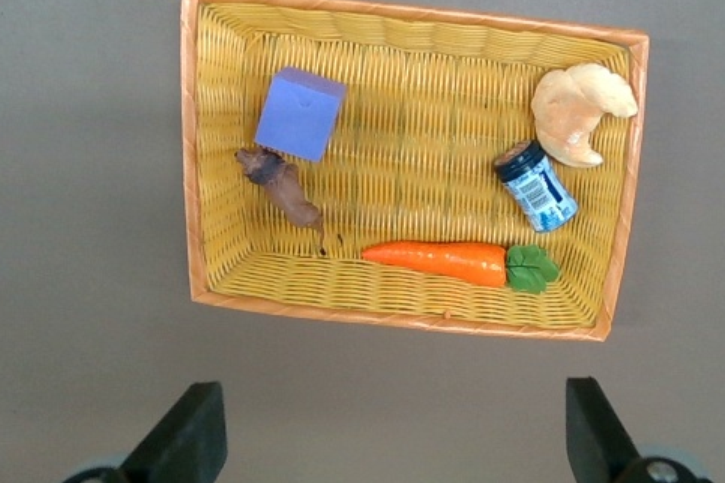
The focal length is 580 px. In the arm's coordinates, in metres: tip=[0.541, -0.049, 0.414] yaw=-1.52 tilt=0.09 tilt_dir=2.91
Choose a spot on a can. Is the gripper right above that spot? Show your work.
Can: at (524, 170)
Going straight down, the gripper lands at: (431, 151)
Offset right in the image ≈ 0.085 m
Offset up in the image ≈ -0.010 m
Image right, in the arm's axes = (cos(yaw), sin(yaw)) = (cos(-1.52), sin(-1.52)) = (0.051, -0.999)
Image up, in the arm's axes = (-sin(yaw), cos(yaw)) = (0.999, 0.051)
Move = offset right · image right + offset up · image up = 0.085 · (0.051, -0.999) + (-0.010) · (0.999, 0.051) = (-0.006, -0.085) m
Target = tip + move = (0.541, -0.049) + (-0.006, -0.085) = (0.535, -0.134) m
Distance to move = √((-0.006)² + (-0.085)²) = 0.085 m
Lined up (within 0.02 m)? 0.085 ≥ 0.02, so no
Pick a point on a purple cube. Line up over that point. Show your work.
Purple cube: at (297, 122)
Going straight down, the gripper lands at: (431, 151)
Offset right in the image ≈ -0.111 m
Offset up in the image ≈ 0.038 m
Image right, in the arm's axes = (cos(yaw), sin(yaw)) = (cos(-1.52), sin(-1.52)) = (0.051, -0.999)
Image up, in the arm's axes = (-sin(yaw), cos(yaw)) = (0.999, 0.051)
Move = offset right · image right + offset up · image up = -0.111 · (0.051, -0.999) + 0.038 · (0.999, 0.051) = (0.032, 0.113) m
Target = tip + move = (0.541, -0.049) + (0.032, 0.113) = (0.573, 0.064) m
Distance to move = √(0.032² + 0.113²) = 0.117 m
Lined up already (within 0.02 m)? 0.117 ≥ 0.02, so no
